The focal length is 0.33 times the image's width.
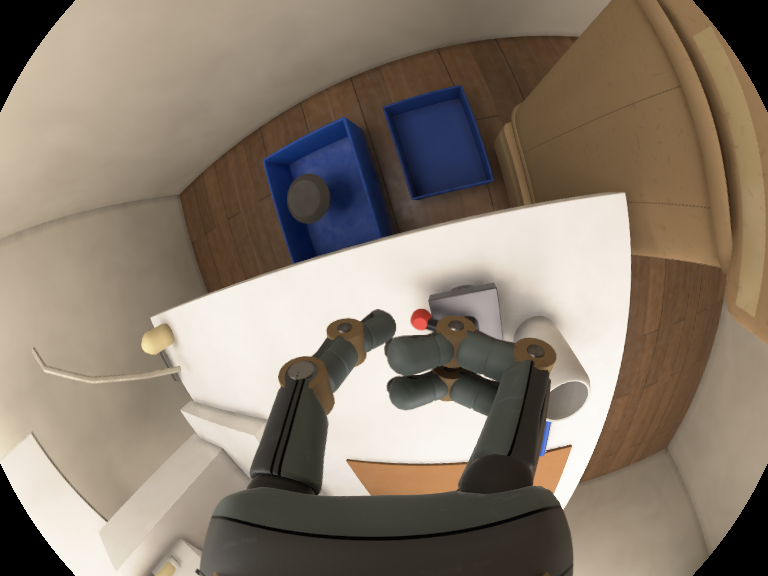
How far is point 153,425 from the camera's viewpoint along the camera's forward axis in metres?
0.911

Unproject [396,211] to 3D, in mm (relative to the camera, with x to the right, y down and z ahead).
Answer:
(54, -329, 1061)

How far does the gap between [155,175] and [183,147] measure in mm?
306

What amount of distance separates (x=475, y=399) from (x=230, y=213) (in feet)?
5.316

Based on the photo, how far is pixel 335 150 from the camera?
3.343ft

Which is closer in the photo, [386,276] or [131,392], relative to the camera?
[386,276]

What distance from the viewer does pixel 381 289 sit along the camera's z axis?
1.220ft

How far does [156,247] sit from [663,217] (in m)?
2.141

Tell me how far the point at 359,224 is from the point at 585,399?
1050mm

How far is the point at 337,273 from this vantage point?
38.2 cm

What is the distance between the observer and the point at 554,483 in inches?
16.46

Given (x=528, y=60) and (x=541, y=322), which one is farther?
(x=528, y=60)

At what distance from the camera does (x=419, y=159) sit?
3.124ft

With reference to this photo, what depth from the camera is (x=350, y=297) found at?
0.390 meters

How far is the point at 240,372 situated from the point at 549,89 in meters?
0.996

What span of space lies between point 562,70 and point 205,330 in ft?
3.288

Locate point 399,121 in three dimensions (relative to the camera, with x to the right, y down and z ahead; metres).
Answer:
(0.065, -0.702, 0.914)

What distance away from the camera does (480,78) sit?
763mm

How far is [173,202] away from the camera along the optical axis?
4.352 feet

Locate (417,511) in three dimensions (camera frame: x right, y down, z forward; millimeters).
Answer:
(5, 37, 30)

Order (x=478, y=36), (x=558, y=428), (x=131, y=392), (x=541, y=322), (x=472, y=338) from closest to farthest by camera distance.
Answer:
(x=472, y=338)
(x=541, y=322)
(x=558, y=428)
(x=478, y=36)
(x=131, y=392)

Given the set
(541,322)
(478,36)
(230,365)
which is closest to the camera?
(541,322)

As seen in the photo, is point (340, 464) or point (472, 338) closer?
point (472, 338)
